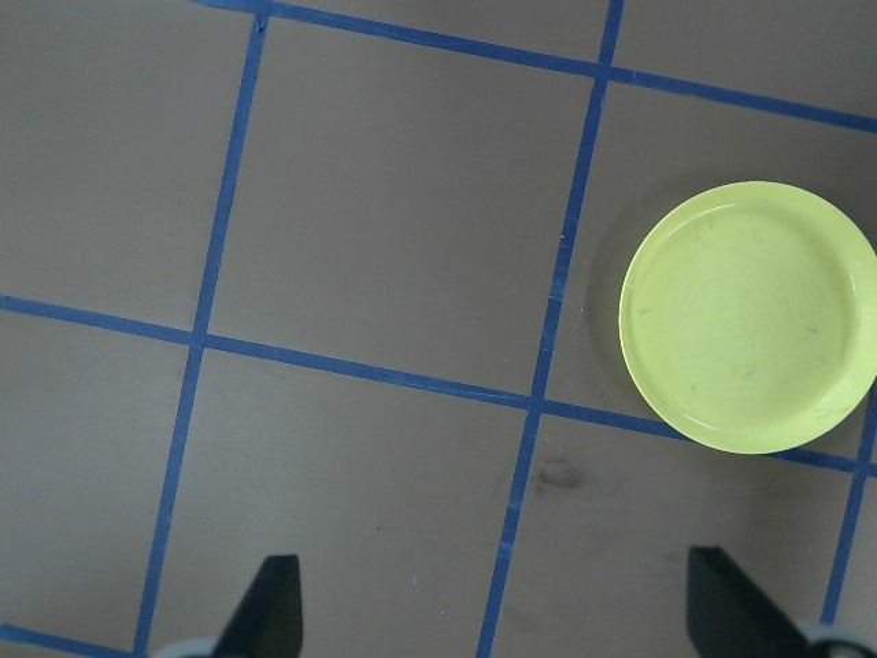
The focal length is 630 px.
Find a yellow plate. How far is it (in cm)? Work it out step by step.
Location: (747, 318)
Opposite edges: (748, 183), (748, 453)
Size in the image = 453 - 183 = 270 px
Actual size ≈ 18.6 cm
Distance = focal length * actual size / size in the image = 630 * 18.6 / 270 = 43.4 cm
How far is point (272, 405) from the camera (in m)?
0.450
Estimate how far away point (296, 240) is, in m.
0.447
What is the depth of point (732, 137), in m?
0.443
